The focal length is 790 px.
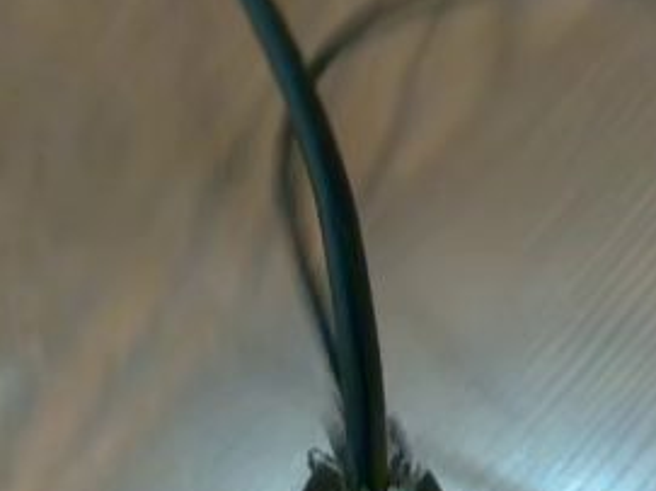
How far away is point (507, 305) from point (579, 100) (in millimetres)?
74

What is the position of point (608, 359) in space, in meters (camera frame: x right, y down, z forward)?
(0.099, 0.040, 0.271)

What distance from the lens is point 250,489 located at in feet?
0.908

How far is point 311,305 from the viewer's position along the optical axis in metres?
0.271

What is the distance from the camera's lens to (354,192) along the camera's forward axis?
0.267 meters

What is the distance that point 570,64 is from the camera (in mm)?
263

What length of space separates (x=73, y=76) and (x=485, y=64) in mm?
137

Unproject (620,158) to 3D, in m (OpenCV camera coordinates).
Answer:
(0.100, -0.030, 0.265)

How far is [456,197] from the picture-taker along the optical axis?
0.267 meters

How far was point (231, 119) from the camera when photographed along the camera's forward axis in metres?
0.266

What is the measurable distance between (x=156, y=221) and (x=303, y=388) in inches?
3.01

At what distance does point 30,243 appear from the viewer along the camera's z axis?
27.1cm

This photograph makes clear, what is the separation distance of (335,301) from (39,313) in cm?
10.1

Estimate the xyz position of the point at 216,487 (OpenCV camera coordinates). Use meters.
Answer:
(-0.039, 0.085, 0.277)

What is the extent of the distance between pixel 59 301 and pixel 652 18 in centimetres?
22.3

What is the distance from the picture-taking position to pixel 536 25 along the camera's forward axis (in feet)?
0.859

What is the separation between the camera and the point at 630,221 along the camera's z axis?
26.7 centimetres

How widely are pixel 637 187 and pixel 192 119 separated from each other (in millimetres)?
153
